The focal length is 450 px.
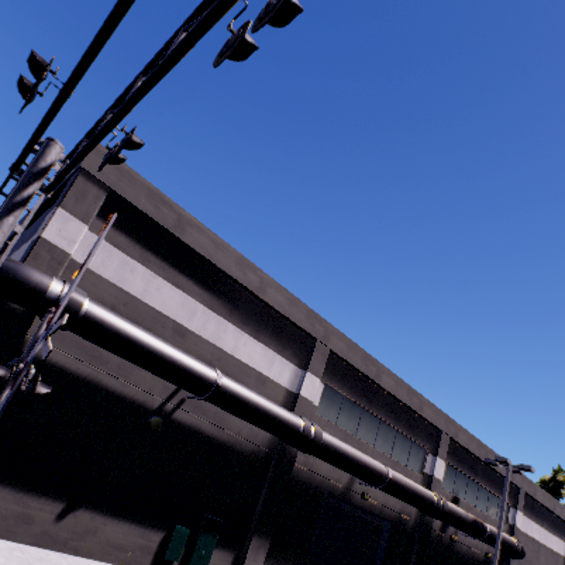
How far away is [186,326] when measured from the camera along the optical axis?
598 inches

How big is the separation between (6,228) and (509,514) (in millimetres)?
33568

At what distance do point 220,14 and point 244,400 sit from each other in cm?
1158

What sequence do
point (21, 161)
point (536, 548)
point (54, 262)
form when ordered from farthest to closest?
1. point (536, 548)
2. point (54, 262)
3. point (21, 161)

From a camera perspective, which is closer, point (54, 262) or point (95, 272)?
point (54, 262)

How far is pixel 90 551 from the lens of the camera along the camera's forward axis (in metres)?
12.0

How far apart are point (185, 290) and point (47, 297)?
201 inches

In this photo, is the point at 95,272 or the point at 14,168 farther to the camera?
the point at 95,272

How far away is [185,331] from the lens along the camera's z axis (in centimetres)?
1511

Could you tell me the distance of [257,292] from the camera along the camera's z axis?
17128 millimetres

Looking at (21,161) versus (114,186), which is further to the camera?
(114,186)

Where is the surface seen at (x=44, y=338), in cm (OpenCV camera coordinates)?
(-473, 115, 858)

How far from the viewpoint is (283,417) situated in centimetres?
1565

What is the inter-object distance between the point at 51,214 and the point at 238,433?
9.56 meters

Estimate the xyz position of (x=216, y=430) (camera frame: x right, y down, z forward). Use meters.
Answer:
(-2.36, 5.28, 15.38)

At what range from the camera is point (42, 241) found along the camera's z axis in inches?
481

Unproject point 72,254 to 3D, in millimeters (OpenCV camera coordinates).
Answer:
(-6072, -757, 12762)

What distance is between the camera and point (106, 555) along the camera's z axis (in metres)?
12.2

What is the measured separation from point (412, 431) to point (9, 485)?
18.8 m

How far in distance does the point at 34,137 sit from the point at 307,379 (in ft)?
43.5

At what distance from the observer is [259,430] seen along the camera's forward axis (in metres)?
16.7

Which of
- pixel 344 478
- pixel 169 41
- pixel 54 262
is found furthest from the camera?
pixel 344 478

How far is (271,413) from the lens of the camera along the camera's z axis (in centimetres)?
1526
